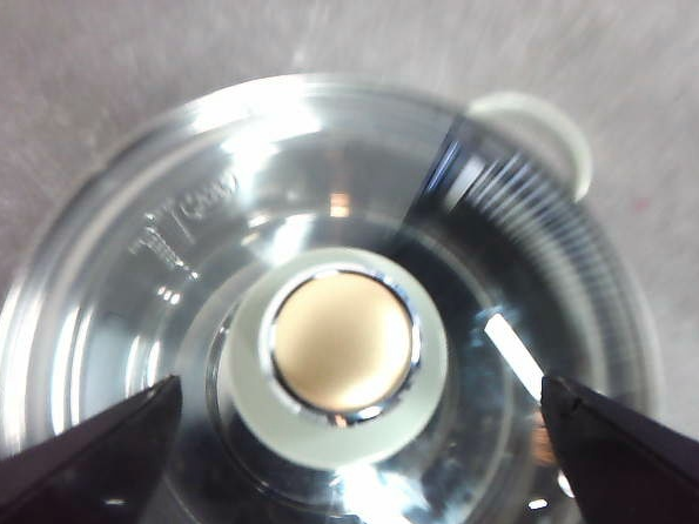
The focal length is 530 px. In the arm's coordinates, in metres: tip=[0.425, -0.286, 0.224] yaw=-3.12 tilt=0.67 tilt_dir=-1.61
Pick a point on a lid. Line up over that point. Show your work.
Lid: at (360, 275)
Spot straight below the gripper: (359, 399)
Offset right in the picture ≈ 0.001 m
Offset up in the picture ≈ 0.036 m
Picture right, in the arm's axes = (cos(yaw), sin(yaw)) = (cos(-3.12), sin(-3.12)) = (-1.000, -0.022)
Picture up, in the arm's axes = (-sin(yaw), cos(yaw)) = (0.022, -1.000)
Move = offset right * picture right + offset up * picture up = 0.001 * (-1.000, -0.022) + 0.036 * (0.022, -1.000) = (0.000, -0.036) m
Target = tip + move = (0.425, -0.286) + (0.000, -0.036) = (0.425, -0.322) m
Length of the move = sqrt(0.000^2 + (-0.036)^2) = 0.036 m
Lined up before the move (within 0.02 m)? 0.036 >= 0.02, so no
